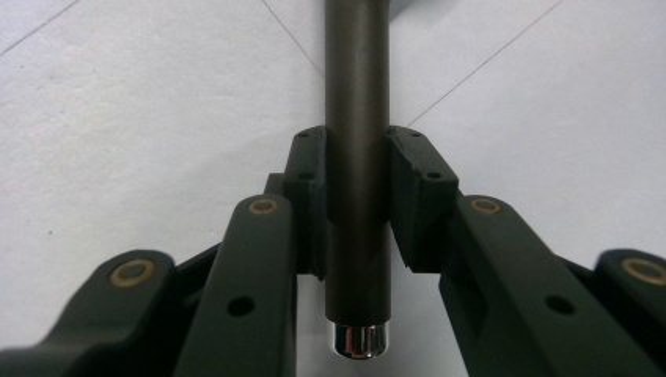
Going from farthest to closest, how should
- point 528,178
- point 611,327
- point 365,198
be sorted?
point 528,178, point 365,198, point 611,327

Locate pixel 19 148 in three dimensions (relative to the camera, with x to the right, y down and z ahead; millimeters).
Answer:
(-93, -12, 101)

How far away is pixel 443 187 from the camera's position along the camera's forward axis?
0.07 m

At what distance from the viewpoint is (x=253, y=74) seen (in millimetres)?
107

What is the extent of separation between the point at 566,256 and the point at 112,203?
149mm

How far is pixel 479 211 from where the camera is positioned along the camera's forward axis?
74 millimetres

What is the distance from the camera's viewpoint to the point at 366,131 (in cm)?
9.3

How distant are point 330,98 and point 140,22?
2.54 inches

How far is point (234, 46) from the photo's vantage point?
106 mm

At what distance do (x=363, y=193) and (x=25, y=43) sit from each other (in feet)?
0.36

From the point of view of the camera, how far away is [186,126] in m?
0.10

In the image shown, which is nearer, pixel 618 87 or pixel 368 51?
pixel 368 51

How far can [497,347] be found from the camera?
0.188ft

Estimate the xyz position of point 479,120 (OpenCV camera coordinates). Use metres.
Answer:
(0.049, -0.022, 0.112)

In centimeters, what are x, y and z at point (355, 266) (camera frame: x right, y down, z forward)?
(0.7, 2.1, 9.3)

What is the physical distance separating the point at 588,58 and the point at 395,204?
0.290 feet

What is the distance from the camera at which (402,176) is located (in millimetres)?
85

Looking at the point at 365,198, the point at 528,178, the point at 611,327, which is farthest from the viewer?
the point at 528,178

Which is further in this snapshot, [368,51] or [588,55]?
[588,55]

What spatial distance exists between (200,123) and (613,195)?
141mm

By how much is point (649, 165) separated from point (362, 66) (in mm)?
108

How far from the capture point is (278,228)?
0.224 ft

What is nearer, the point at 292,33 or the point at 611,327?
the point at 611,327
